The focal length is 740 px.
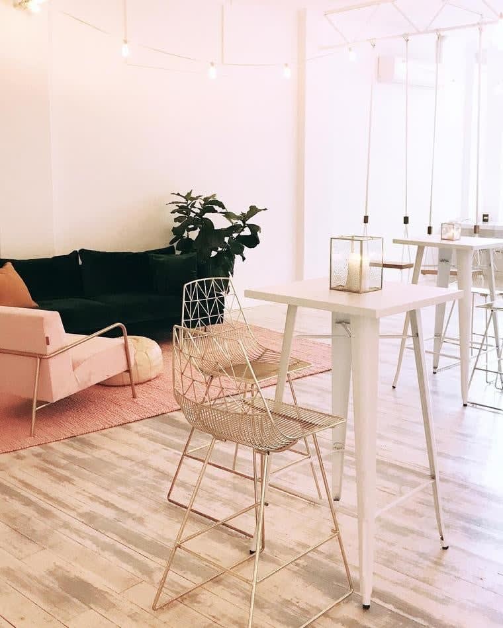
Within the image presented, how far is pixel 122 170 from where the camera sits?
6836 millimetres

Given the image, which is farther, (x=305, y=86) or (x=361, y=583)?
(x=305, y=86)

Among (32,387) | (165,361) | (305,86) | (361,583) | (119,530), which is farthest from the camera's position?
(305,86)

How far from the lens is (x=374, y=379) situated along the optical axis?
2.61 m

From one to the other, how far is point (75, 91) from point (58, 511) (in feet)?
13.9

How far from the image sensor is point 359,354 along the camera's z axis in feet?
8.54

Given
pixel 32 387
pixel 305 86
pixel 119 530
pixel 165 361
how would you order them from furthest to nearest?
1. pixel 305 86
2. pixel 165 361
3. pixel 32 387
4. pixel 119 530

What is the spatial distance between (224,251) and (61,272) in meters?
1.56

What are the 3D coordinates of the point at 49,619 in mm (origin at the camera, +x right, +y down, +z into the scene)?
(-679, 1026, 2480)

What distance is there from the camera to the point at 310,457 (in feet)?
9.11

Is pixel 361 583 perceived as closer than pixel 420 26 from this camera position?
Yes

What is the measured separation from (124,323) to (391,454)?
2.74 metres

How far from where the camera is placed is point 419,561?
2.85 m

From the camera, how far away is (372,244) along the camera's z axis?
2984 millimetres

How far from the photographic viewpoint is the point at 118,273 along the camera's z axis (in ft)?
20.9

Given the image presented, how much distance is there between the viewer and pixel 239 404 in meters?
2.73

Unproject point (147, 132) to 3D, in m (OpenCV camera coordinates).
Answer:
(-0.98, -1.72, 7.01)

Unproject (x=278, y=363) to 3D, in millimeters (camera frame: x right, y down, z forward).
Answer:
(130, 234, 3504)

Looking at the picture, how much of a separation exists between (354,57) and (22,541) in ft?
19.1

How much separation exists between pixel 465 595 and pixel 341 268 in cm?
130

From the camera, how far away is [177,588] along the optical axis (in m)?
2.67

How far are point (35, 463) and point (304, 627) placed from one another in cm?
195

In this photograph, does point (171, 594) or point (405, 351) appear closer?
point (171, 594)
